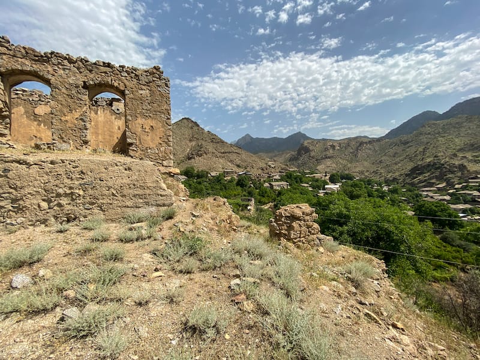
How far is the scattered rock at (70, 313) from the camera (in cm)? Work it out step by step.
Endpoints: (62, 316), (79, 310)
True size ≈ 20.3 cm
Size in pixels = √((79 − 62)² + (316 − 310)²) = 18 px
Focal length ≈ 210 px
Distance = focal length × true size ÷ size in pixels = 210 × 20.3 ÷ 18 = 236.8 cm
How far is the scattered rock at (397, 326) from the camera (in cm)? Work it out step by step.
Endpoints: (390, 324), (405, 329)
True size ≈ 24.1 cm
Size in pixels = √((405 − 390)² + (329 − 324)²) = 16 px
Distance = focal length × true size ÷ size in pixels = 210 × 24.1 ÷ 16 = 316.3 cm
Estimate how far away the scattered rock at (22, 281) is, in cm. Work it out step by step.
Endpoints: (10, 285), (31, 278)
True size ≈ 29.7 cm
Size in pixels = √((31 − 10)² + (285 − 278)²) = 22 px
Distance = focal length × true size ÷ size in pixels = 210 × 29.7 ÷ 22 = 283.5 cm
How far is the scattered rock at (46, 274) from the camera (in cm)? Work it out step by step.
Endpoints: (37, 274), (52, 274)
True size ≈ 21.4 cm
Size in pixels = 52 − 37 = 15 px
Distance = focal length × true size ÷ size in pixels = 210 × 21.4 ÷ 15 = 299.6 cm
